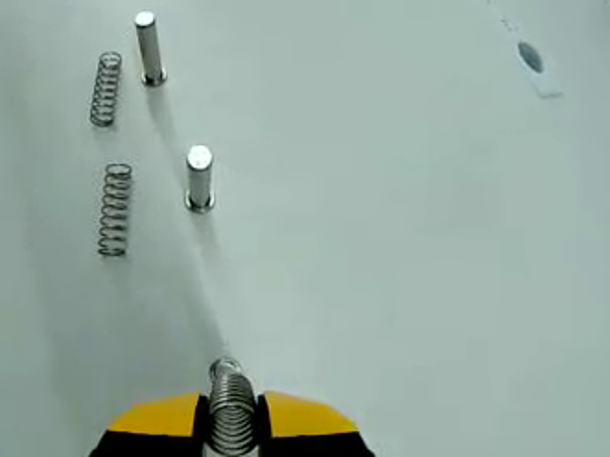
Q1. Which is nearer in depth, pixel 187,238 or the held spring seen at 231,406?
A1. The held spring seen at 231,406

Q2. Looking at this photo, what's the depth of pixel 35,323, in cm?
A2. 17.3 cm

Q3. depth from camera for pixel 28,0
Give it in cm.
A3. 22.2 cm

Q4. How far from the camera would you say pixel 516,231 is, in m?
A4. 0.271 m

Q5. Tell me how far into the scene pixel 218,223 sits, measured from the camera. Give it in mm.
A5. 215 mm

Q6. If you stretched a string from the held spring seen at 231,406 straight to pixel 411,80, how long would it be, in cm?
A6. 26.4 cm

